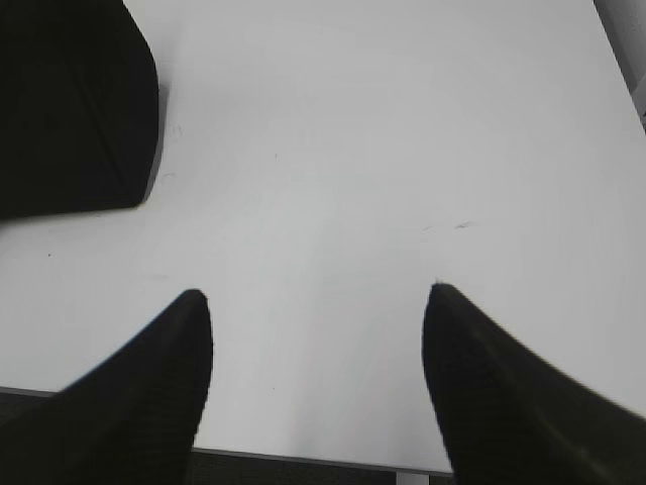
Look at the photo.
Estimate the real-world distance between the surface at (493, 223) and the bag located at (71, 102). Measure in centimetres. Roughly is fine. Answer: 32
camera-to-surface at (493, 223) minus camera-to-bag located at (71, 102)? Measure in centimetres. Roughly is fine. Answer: 6
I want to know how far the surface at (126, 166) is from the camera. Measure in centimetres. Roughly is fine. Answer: 39
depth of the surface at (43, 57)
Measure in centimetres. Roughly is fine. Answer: 30
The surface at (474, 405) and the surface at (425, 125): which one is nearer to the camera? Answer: surface at (474, 405)
